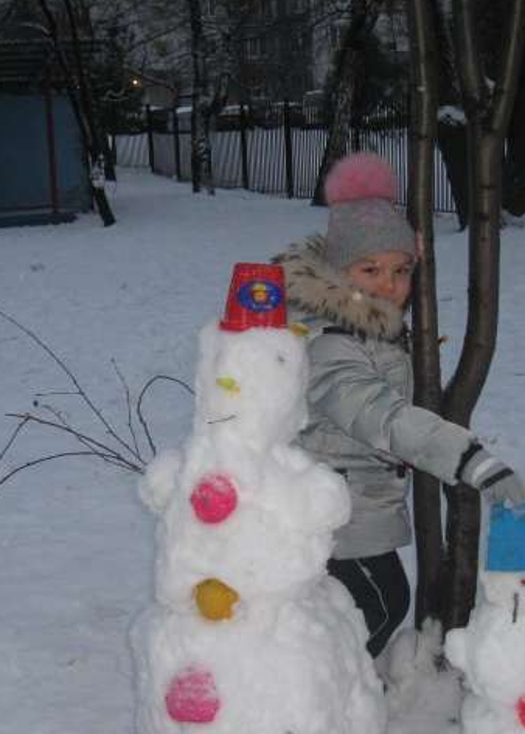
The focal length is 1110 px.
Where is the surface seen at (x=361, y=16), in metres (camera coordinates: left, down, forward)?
(-1.44, -5.09, 16.40)

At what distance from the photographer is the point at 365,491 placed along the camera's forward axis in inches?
118

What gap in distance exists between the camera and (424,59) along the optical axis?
331 cm

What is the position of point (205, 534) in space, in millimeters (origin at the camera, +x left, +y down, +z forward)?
(129, 382, 2506)

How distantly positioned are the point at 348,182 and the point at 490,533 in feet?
3.27

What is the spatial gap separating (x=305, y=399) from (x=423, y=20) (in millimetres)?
1288

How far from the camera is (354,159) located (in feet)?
9.77

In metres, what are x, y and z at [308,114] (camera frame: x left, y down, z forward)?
(-1.00, -5.51, 24.53)

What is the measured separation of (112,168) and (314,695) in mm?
22852

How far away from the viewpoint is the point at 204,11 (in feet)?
68.2

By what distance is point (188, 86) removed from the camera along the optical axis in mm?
31087

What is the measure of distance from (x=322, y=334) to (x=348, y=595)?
0.69 metres

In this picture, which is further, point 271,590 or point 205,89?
point 205,89

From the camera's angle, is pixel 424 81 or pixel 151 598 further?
pixel 151 598

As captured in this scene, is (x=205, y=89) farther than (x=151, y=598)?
Yes

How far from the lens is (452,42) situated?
10.7 feet

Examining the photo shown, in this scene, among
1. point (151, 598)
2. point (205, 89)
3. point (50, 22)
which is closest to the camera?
point (151, 598)

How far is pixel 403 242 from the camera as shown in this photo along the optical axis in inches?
113

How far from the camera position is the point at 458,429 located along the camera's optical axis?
253 centimetres

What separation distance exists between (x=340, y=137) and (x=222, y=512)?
51.6 ft

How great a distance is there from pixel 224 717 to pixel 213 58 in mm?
20354

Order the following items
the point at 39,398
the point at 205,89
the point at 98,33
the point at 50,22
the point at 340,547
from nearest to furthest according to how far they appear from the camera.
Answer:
the point at 340,547 < the point at 39,398 < the point at 50,22 < the point at 205,89 < the point at 98,33

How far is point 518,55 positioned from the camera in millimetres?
3187
